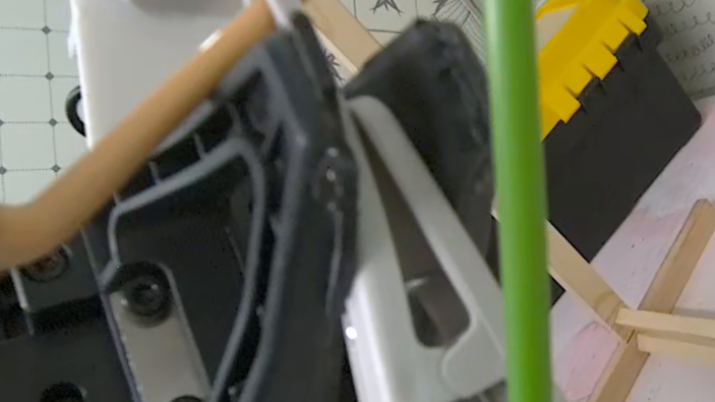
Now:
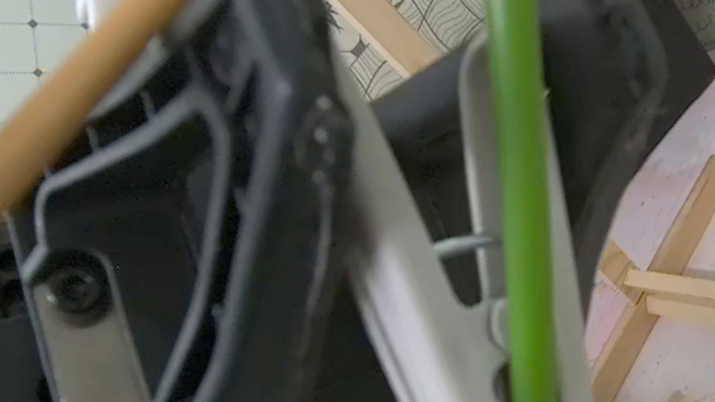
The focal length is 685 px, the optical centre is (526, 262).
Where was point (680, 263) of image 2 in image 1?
[669, 302]
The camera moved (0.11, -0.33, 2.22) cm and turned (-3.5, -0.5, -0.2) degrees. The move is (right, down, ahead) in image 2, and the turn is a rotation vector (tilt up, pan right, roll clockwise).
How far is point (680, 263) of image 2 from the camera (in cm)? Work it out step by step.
Match in image 1: (669, 302)
Lens distortion: small
Corrected for the turn = (669, 302) rotated by (3.5, 0.5, 0.2) degrees = (675, 261)
Parallax in x = 675 - 680 = -5 px, too small to triangulate
Estimated depth ≈ 55.1 cm
